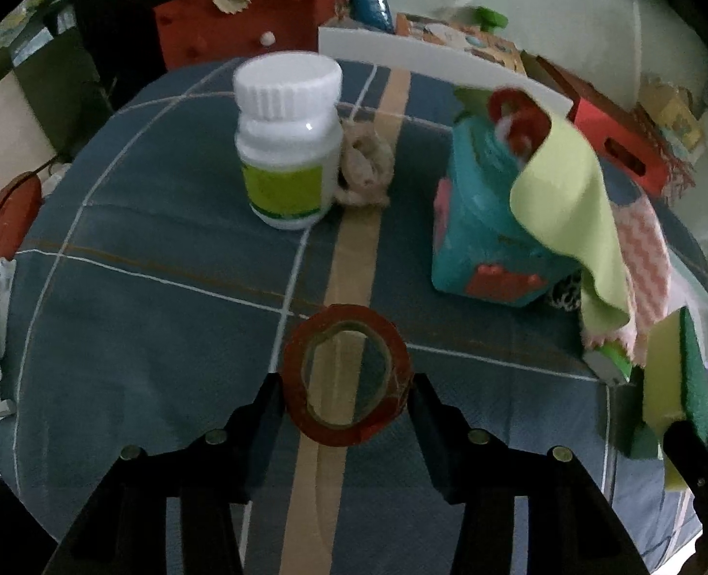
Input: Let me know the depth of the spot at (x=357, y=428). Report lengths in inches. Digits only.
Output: 4.0
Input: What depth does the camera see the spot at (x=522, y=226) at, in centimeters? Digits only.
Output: 9.6
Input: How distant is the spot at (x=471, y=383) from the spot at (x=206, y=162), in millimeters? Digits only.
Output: 240
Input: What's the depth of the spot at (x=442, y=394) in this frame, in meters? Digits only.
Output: 0.145
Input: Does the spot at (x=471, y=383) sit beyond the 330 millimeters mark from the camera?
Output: No.
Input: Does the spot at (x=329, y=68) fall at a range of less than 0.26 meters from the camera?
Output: Yes.
